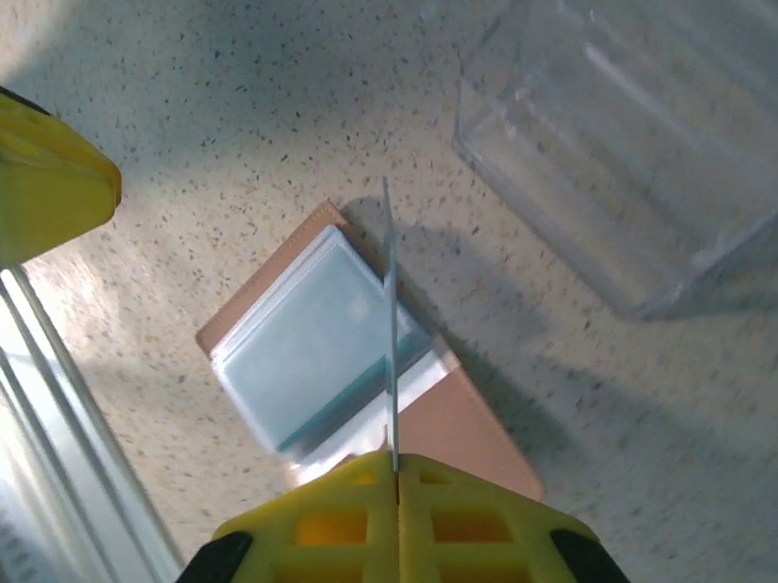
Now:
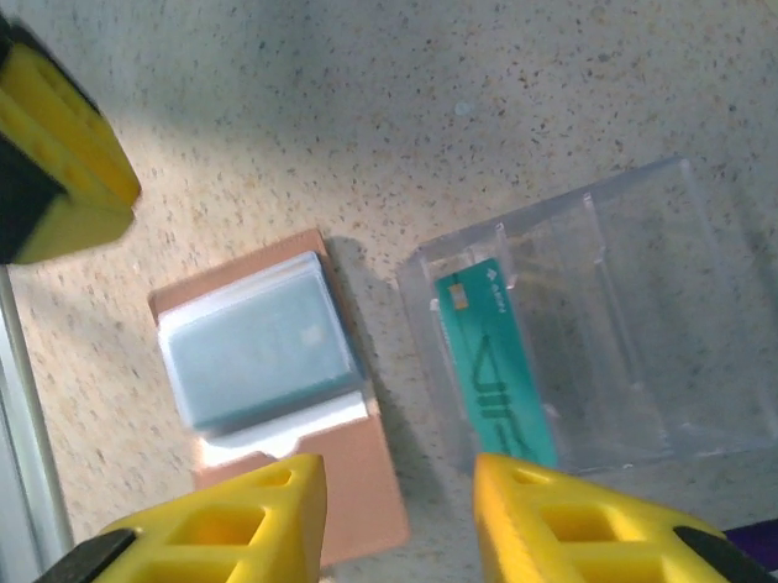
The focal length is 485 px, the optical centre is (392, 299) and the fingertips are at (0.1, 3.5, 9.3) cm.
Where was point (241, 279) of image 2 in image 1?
[273, 284]
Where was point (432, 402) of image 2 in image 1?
[520, 331]
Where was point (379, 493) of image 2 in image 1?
[498, 456]
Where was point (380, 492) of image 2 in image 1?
[498, 455]
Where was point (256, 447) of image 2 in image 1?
[347, 450]
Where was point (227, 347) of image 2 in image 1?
[281, 355]
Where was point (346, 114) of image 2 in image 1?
[316, 77]
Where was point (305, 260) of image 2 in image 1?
[326, 236]
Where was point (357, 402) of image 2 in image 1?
[432, 362]
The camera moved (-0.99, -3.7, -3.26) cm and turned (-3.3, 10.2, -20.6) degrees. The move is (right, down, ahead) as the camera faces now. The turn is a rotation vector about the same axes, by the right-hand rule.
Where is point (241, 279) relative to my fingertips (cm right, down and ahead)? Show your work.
Match in image 1: (273, 284)
Lens distortion: small
Without the rotation = (273, 284) rotated by (3.3, -10.2, 20.6) degrees = (196, 195)
Disparity in y = 195 - 279 = -84 px
Pixels from centre = 195 - 299 = -104 px
Depth = (focal length * move down - pixels from centre * move ahead) / disparity = (485 * (-3.7) - (-104) * (-3.26)) / (-84) = (-1794.5 - 339.04) / (-84) = -2133.54 / (-84) = 25.4 cm
Right of the camera = (x - centre x) * depth / focal length = (241 - 392) * 25.4 / 485 = -7.9 cm
Down from the camera = (y - centre y) * depth / focal length = (279 - 299) * 25.4 / 485 = -1.0 cm
Offset = (right, down, depth) - fingertips = (-7.9, -1.0, 25.4) - (0.1, 3.5, 9.3) = (-8.0, -4.5, 16.1) cm
Would closing now pinch that exact spot? no
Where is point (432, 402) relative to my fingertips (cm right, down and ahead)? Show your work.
Match in image 1: (520, 331)
Lens distortion: small
Without the rotation = (520, 331) rotated by (3.3, -10.2, 20.6) degrees = (419, 330)
Disparity in y = 330 - 402 = -72 px
Pixels from centre = 330 - 299 = 31 px
Depth = (focal length * move down - pixels from centre * move ahead) / disparity = (485 * (-3.7) - 31 * (-3.26)) / (-72) = (-1794.5 - (-101.06)) / (-72) = -1693.44 / (-72) = 23.5 cm
Right of the camera = (x - centre x) * depth / focal length = (432 - 392) * 23.5 / 485 = 1.9 cm
Down from the camera = (y - centre y) * depth / focal length = (402 - 299) * 23.5 / 485 = 5.0 cm
Offset = (right, down, depth) - fingertips = (1.9, 5.0, 23.5) - (0.1, 3.5, 9.3) = (1.8, 1.5, 14.2) cm
Would closing now pinch that exact spot? no
